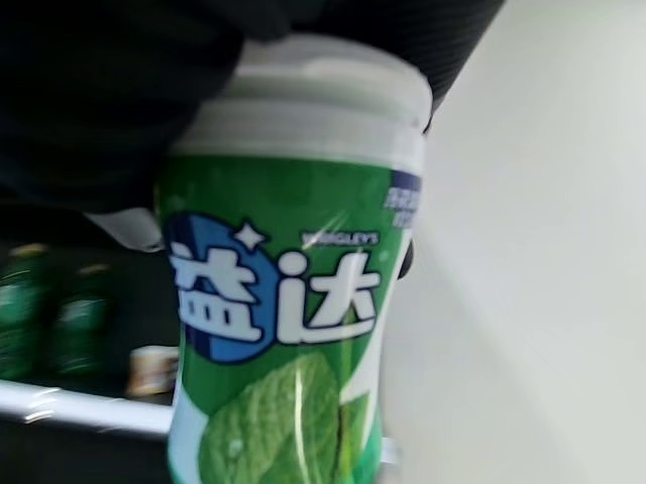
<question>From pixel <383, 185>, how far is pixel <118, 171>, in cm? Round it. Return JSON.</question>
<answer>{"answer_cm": 5}</answer>
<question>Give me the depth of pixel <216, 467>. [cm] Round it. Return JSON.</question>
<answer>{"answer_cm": 7}</answer>
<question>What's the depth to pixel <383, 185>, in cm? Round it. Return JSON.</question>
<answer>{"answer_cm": 6}</answer>
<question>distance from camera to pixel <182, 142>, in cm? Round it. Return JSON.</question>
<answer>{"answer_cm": 6}</answer>
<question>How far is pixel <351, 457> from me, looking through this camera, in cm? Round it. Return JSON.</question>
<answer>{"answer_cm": 7}</answer>
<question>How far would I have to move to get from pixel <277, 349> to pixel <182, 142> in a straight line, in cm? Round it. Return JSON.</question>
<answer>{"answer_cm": 4}</answer>
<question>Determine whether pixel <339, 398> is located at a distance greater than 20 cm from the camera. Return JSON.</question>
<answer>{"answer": false}</answer>
